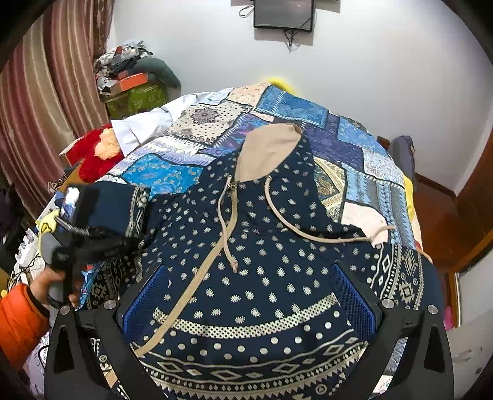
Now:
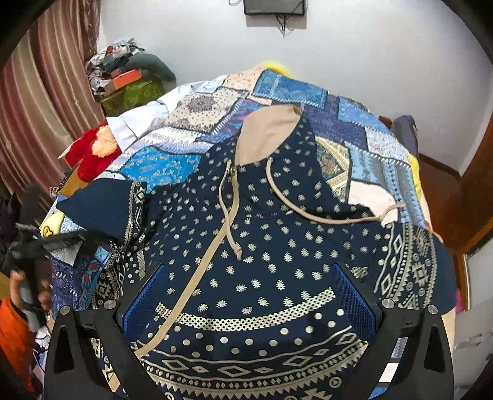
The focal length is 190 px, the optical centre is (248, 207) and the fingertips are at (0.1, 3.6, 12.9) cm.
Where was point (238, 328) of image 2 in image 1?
[231, 335]
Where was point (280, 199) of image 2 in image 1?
[276, 216]
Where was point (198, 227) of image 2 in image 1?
[196, 238]
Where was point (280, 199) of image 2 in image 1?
[277, 216]
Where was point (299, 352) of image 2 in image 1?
[288, 360]
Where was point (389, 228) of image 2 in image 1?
[378, 249]
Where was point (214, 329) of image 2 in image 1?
[209, 335]
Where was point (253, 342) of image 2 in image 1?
[245, 349]
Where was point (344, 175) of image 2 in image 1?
[339, 196]
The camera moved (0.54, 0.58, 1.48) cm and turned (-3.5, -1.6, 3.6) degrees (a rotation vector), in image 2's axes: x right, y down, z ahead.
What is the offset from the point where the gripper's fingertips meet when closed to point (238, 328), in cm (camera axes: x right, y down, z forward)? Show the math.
In image 1: (231, 335)
Lens distortion: too large to triangulate
Estimated depth ~ 17.7 cm
Right of the camera ~ -1.1 cm
Down from the camera ~ 13.2 cm
From the fingertips = (right, down, depth) - fingertips = (-1.1, 13.2, 17.7) - (0.1, 3.6, 12.9) = (-1.2, 9.6, 4.8) cm
Between the fingers? no
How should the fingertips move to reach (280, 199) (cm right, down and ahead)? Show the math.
In image 1: (276, 216)
Lens distortion: small
Without the rotation = (276, 216) rotated by (3.5, 1.6, -3.6) degrees = (282, 202)
Shift in y = 202 - 199 = 3 px, too small to triangulate
Estimated depth ~ 29.0 cm
Right of the camera = (x - centre x) * depth / focal length = (280 - 248) * 29.0 / 190 = 4.9 cm
Down from the camera = (y - centre y) * depth / focal length = (199 - 207) * 29.0 / 190 = -1.2 cm
From the fingertips = (right, down, depth) - fingertips = (4.9, -1.2, 29.0) - (0.1, 3.6, 12.9) = (4.8, -4.8, 16.1) cm
Between the fingers? no
